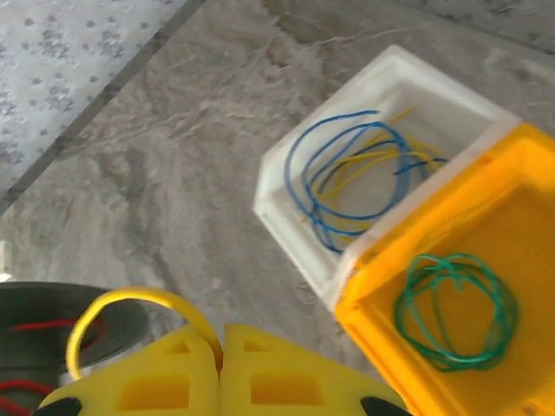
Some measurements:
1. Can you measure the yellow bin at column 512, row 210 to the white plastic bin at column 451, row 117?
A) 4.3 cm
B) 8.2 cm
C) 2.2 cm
B
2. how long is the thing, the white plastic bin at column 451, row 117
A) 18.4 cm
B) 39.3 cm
A
